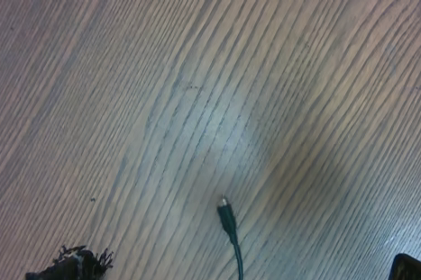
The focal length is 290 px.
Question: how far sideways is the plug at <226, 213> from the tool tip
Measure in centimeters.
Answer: 2.2 cm left.

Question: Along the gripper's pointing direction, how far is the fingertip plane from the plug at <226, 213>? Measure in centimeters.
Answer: 15.0 cm.

